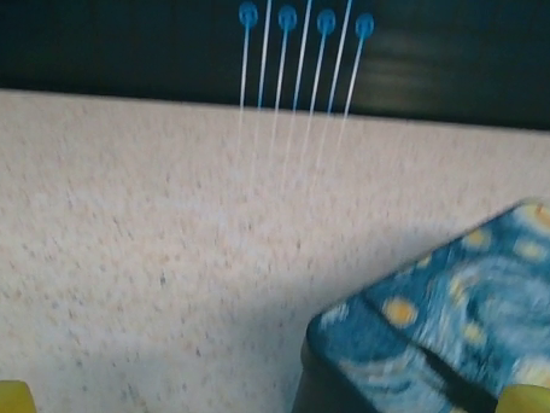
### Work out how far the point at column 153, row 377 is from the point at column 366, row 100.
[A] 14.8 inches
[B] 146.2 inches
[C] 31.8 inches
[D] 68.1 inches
[A] 14.8 inches

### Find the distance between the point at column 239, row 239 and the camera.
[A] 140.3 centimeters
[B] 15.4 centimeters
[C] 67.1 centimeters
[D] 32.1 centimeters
[D] 32.1 centimeters

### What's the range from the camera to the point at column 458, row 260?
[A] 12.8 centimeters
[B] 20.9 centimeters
[B] 20.9 centimeters

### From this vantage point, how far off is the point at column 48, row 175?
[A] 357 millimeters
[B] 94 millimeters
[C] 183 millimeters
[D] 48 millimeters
[A] 357 millimeters

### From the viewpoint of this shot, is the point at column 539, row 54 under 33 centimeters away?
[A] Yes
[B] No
[B] No

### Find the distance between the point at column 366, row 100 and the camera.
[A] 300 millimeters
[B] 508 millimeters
[B] 508 millimeters

